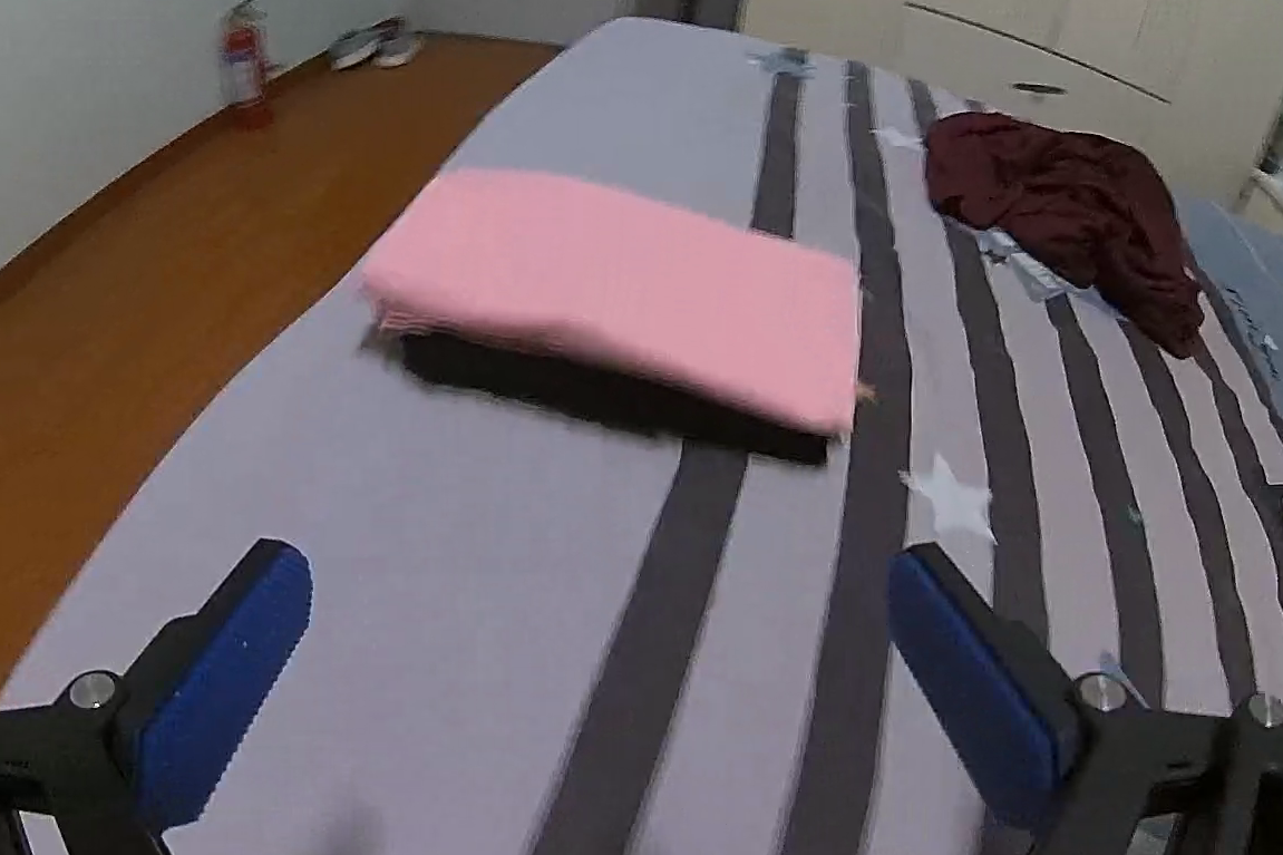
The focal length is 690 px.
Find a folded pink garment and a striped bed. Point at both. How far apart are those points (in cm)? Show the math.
Folded pink garment: pixel (619, 308), depth ≈ 40.0 cm
Striped bed: pixel (441, 569), depth ≈ 32.8 cm
Difference in the image plane ≈ 16.2 cm
Depth difference = 40.0 − 32.8 = 7.2 cm
Total distance = √(difference in the image plane² + depth difference²) = √(16.2² + 7.2²) = 17.7 cm
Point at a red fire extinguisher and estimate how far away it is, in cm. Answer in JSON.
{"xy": [242, 64], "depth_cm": 157.2}
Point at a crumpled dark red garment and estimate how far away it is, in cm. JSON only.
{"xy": [1076, 213], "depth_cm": 58.7}
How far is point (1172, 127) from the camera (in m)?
1.279
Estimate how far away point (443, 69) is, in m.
2.054
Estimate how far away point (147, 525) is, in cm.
32.1
